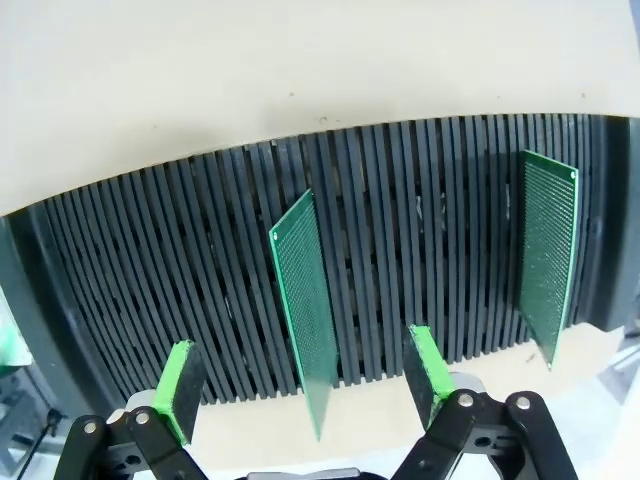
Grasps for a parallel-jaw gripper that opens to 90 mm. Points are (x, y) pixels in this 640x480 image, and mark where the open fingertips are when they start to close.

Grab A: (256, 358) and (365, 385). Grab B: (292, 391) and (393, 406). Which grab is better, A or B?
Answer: A

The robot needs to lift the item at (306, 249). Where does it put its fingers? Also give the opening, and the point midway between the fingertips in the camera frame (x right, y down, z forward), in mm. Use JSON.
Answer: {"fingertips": [[273, 328], [335, 318]], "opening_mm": 33, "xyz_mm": [-9, 39, 186]}

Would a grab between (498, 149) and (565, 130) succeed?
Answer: No

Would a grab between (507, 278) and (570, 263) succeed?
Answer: Yes

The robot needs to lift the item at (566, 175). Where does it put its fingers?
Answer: [[502, 242], [575, 267]]

